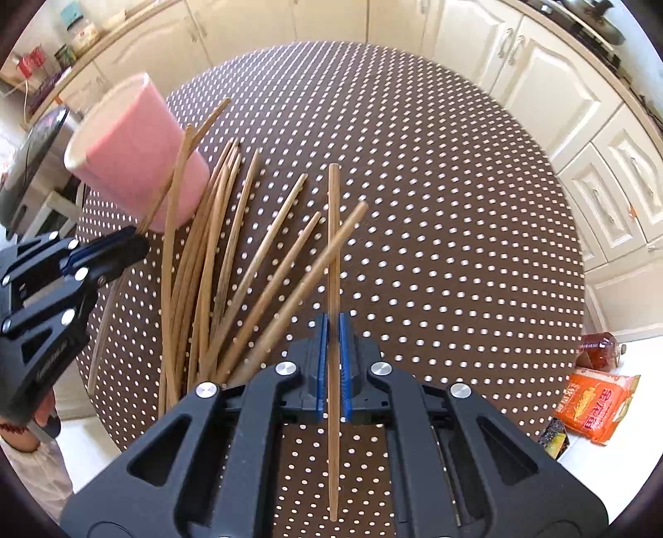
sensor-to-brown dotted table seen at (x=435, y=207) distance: 17 cm
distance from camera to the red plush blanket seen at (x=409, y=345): Not visible
